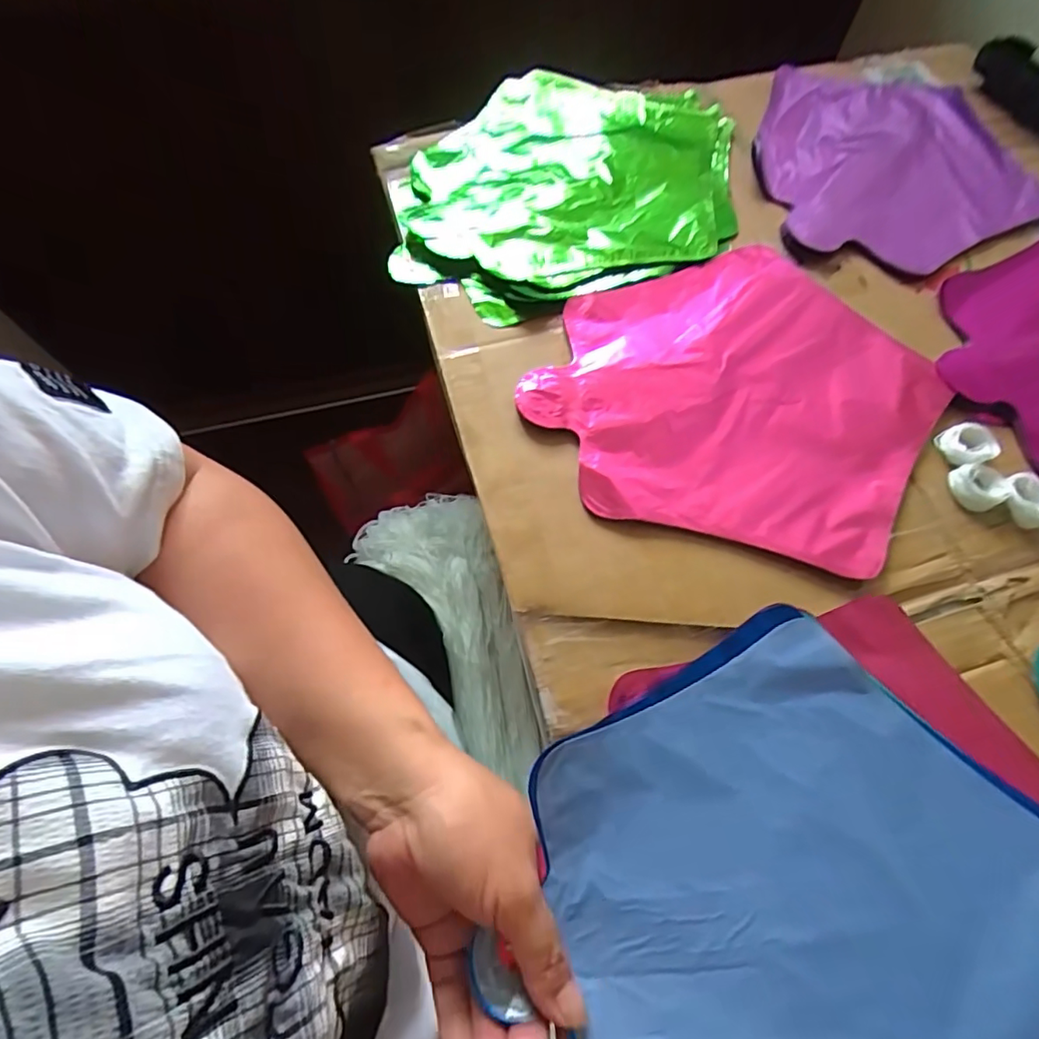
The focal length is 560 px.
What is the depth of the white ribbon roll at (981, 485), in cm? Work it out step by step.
Endpoints: (948, 488), (1009, 488)
True size ≈ 3.5 cm
Size in pixels = 1009 − 948 = 61 px
Distance from the camera = focal length × true size / size in pixels = 560 × 3.5 / 61 = 32.1 cm
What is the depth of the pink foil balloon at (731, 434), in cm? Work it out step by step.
Endpoints: (519, 380), (893, 529)
True size ≈ 25.8 cm
Size in pixels = √((893 − 519)² + (529 − 380)²) = 403 px
Distance from the camera = focal length × true size / size in pixels = 560 × 25.8 / 403 = 35.9 cm
